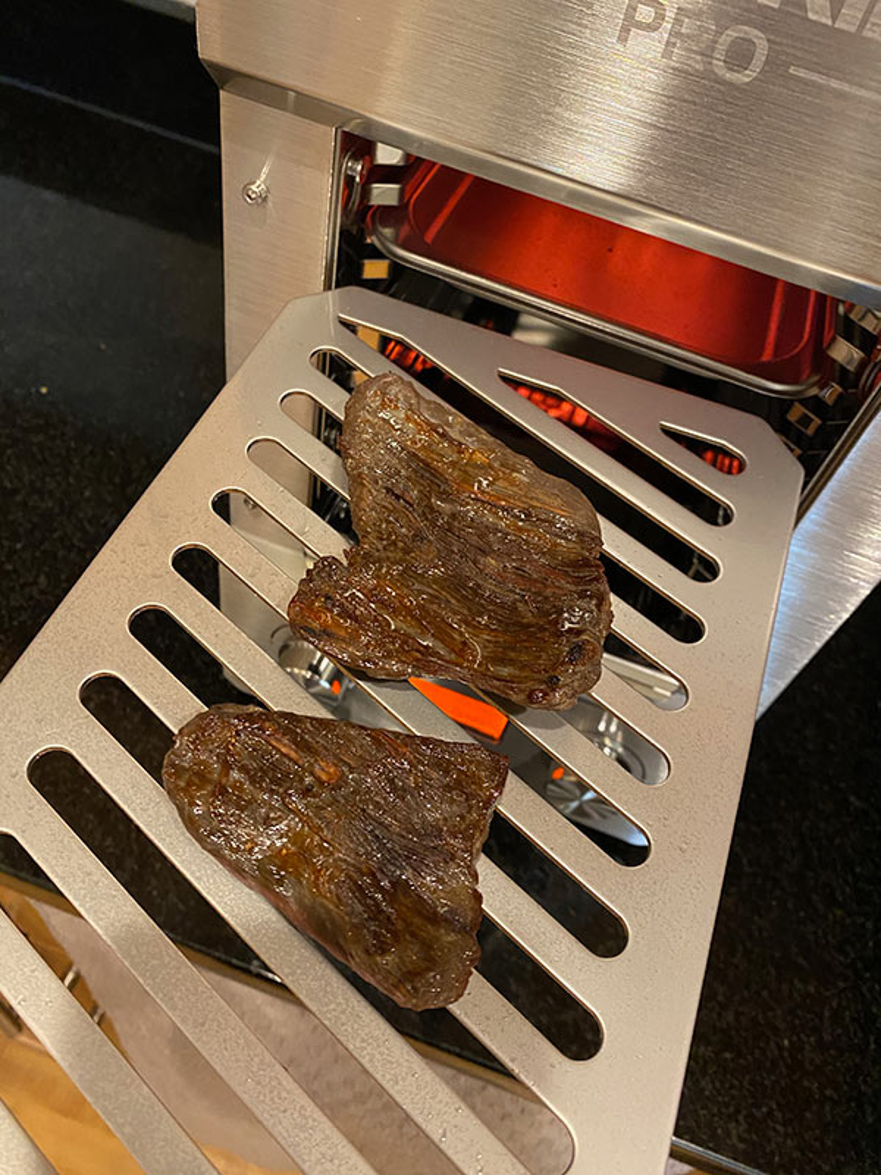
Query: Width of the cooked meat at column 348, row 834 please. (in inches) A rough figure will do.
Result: 3 in
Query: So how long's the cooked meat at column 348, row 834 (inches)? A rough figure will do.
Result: 5 in
